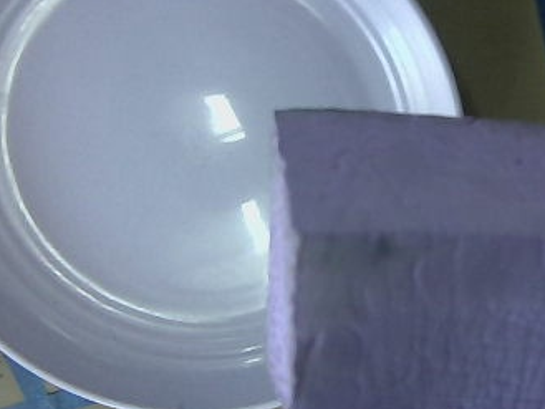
how far away is point 197,375 from the camera in this shot
Answer: Around 30.9 centimeters
Q: distance between point 302,25 and point 211,232?
Answer: Around 8.7 centimeters
How far is point 302,25 from me, looking through this camera?
Answer: Around 27.2 centimeters
Distance of point 259,80 from camera < 10 centimeters? Yes or no?
Answer: No
How far does point 264,323 lie from the point of view of this shot?
Answer: Around 30.8 centimeters
dist point 153,343 to point 184,356?
Answer: Around 1.3 centimeters
